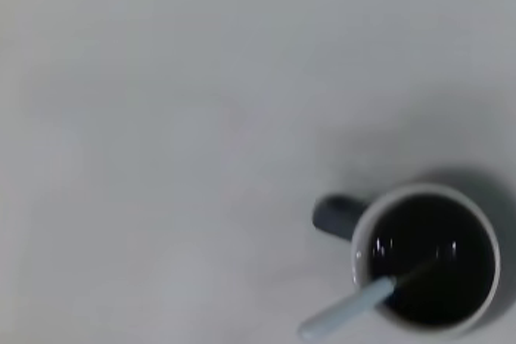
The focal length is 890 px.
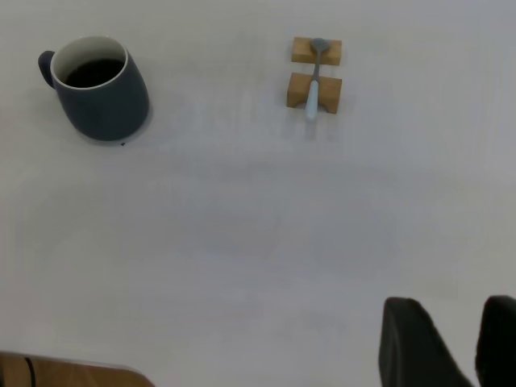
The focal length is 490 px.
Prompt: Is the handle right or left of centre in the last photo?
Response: left

